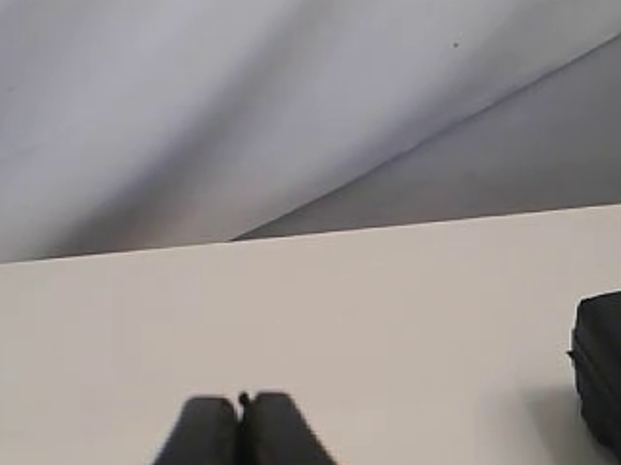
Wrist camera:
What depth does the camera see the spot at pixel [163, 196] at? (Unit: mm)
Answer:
976mm
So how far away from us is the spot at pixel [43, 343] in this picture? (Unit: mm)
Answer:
589mm
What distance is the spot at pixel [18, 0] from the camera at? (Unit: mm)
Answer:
890mm
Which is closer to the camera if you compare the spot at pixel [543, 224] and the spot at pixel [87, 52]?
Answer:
The spot at pixel [543, 224]
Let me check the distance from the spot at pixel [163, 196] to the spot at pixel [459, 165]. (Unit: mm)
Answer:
307mm
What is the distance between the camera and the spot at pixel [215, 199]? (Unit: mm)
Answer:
982mm
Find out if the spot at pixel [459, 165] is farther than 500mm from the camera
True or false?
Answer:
True
